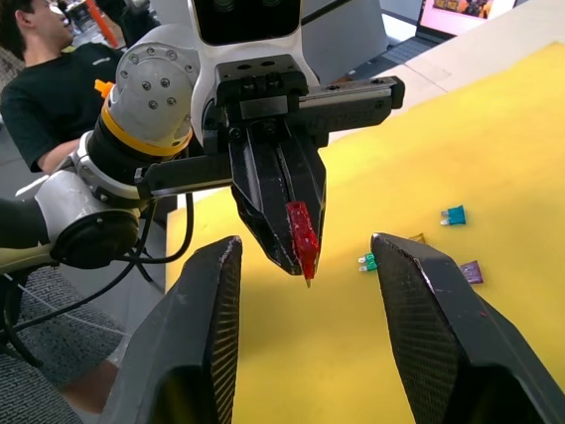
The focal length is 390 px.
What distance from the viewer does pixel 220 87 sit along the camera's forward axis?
148 mm

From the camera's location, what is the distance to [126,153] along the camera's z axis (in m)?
0.26

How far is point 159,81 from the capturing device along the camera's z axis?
22.9 centimetres

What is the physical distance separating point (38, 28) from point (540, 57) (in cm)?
111.2

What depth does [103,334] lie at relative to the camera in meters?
0.81

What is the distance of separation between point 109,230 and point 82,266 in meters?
0.04

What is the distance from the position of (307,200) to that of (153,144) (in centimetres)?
17.1

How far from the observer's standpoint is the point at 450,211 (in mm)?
338

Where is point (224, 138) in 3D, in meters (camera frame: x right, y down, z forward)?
(-0.024, -0.031, 0.163)

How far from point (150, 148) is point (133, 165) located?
0.02 metres

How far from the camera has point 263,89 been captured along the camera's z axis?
147mm

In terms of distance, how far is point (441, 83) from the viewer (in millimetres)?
540

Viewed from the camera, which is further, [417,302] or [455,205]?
[455,205]

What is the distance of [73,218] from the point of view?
0.909ft

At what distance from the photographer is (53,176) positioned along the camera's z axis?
0.30 metres

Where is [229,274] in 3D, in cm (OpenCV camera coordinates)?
(-1.1, 1.3, 7.9)

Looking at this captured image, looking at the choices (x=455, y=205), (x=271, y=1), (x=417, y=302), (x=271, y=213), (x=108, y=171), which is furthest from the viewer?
(x=455, y=205)

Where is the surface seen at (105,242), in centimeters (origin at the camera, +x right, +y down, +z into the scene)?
(-13.5, 2.3, 29.3)

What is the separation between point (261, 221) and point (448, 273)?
0.203 ft

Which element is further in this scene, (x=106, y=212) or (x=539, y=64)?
(x=539, y=64)

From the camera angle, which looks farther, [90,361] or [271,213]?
[90,361]

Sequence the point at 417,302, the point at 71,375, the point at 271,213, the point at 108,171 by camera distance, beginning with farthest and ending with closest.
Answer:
the point at 71,375
the point at 108,171
the point at 271,213
the point at 417,302

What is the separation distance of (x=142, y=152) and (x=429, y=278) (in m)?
0.23
